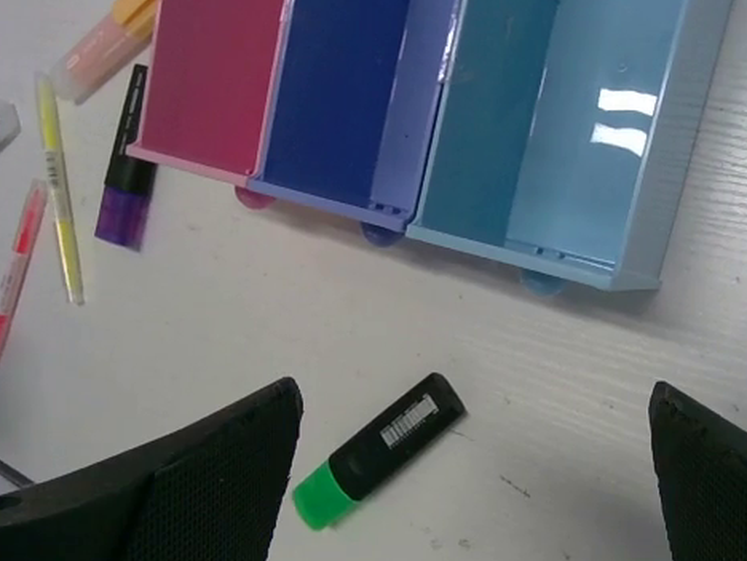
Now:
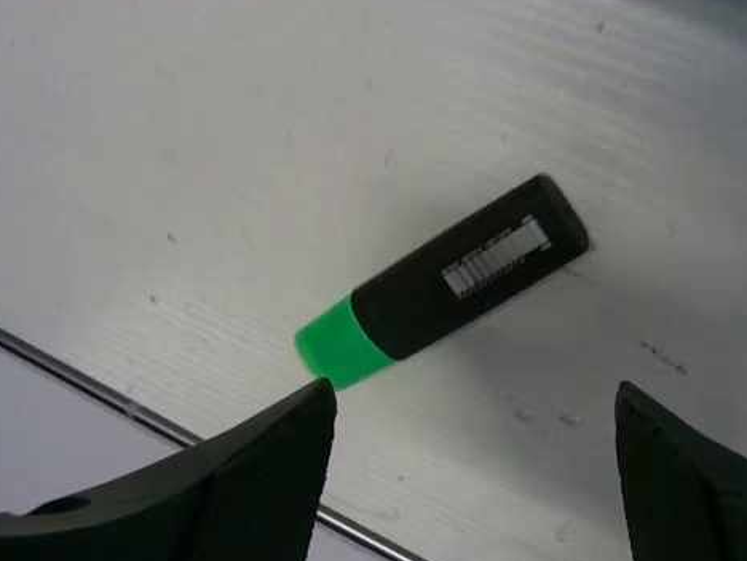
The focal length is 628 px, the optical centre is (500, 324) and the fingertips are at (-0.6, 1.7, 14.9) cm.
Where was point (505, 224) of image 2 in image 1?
[414, 399]
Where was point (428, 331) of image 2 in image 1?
[374, 475]
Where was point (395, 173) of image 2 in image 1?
[360, 380]
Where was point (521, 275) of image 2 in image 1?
[424, 431]
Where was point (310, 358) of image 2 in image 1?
[302, 507]
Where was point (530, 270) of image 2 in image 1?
[429, 428]
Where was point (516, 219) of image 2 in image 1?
[420, 396]
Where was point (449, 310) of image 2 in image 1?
[386, 458]
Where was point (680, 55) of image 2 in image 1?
[500, 307]
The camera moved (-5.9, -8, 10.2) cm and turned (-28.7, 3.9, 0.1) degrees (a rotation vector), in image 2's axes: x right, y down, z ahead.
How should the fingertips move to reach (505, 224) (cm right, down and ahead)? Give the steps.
Same point in image 1: (414, 399)
Lens distortion: small
Without the rotation = (414, 399) rotated by (28.7, -3.9, -0.1) degrees = (361, 71)
Parallax in y = 71 - 224 = -153 px
Pixels from centre = 71 - 324 = -253 px
Depth = (focal length * move down - pixels from centre * move ahead) / parallax = (628 * (-8) - (-253) * 10.2) / (-153) = (-5024 - (-2580.6)) / (-153) = -2443.4 / (-153) = 16.0 cm
Right of the camera = (x - centre x) * depth / focal length = (505 - 500) * 16.0 / 628 = 0.1 cm
Down from the camera = (y - centre y) * depth / focal length = (224 - 324) * 16.0 / 628 = -2.5 cm
Offset = (right, down, depth) - fingertips = (0.1, -2.5, 16.0) - (-0.6, 1.7, 14.9) = (0.7, -4.2, 1.1) cm
If I closed now, would that point be between the fingertips? no
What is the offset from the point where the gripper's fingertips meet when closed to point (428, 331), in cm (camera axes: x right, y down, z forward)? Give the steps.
Same point in image 1: (374, 475)
Lens distortion: small
Without the rotation = (374, 475) rotated by (28.7, -3.9, -0.1) degrees = (327, 154)
Parallax in y = 154 - 331 = -177 px
Pixels from centre = 154 - 324 = -170 px
Depth = (focal length * move down - pixels from centre * move ahead) / parallax = (628 * (-8) - (-170) * 10.2) / (-177) = (-5024 - (-1734)) / (-177) = -3290 / (-177) = 18.6 cm
Right of the camera = (x - centre x) * depth / focal length = (428 - 500) * 18.6 / 628 = -2.1 cm
Down from the camera = (y - centre y) * depth / focal length = (331 - 324) * 18.6 / 628 = 0.2 cm
Offset = (right, down, depth) - fingertips = (-2.1, 0.2, 18.6) - (-0.6, 1.7, 14.9) = (-1.5, -1.5, 3.7) cm
If I closed now, would that point be between the fingertips? no
